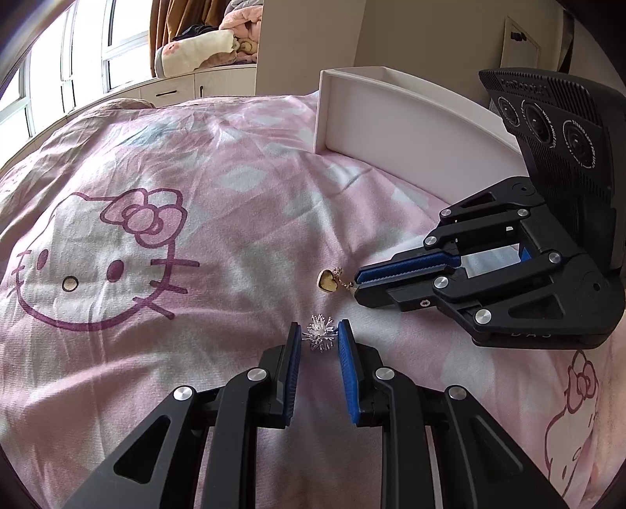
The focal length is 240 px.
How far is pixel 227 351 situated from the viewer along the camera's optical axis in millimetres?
101

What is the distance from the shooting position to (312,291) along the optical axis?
133mm

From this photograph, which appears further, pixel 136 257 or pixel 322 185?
pixel 322 185

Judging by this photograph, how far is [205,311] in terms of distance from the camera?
110 millimetres

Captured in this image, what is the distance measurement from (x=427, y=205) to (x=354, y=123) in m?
0.113

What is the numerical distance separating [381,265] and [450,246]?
42 mm

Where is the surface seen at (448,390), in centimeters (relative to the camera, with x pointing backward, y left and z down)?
(-6.6, -4.6, 4.1)

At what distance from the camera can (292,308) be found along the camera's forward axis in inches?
4.86

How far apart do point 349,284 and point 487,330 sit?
0.264ft

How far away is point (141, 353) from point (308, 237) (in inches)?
4.77

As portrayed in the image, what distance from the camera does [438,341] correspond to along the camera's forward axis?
4.73 inches

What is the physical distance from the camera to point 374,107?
18.6 centimetres

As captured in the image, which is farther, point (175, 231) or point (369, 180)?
point (369, 180)

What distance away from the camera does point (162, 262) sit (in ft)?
0.397

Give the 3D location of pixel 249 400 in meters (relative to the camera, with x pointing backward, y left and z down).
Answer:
(-0.066, 0.021, 0.041)

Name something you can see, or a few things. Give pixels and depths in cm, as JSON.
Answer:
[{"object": "silver spiky ornament", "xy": [321, 335], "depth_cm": 11.7}, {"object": "white open box", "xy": [391, 117], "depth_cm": 18.6}, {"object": "pink bedspread", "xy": [234, 196], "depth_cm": 16.9}, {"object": "gold heart earring", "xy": [328, 282], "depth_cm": 13.6}]

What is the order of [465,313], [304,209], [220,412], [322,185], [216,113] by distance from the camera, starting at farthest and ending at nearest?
1. [216,113]
2. [322,185]
3. [304,209]
4. [465,313]
5. [220,412]

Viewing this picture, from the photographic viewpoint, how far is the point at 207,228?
145mm
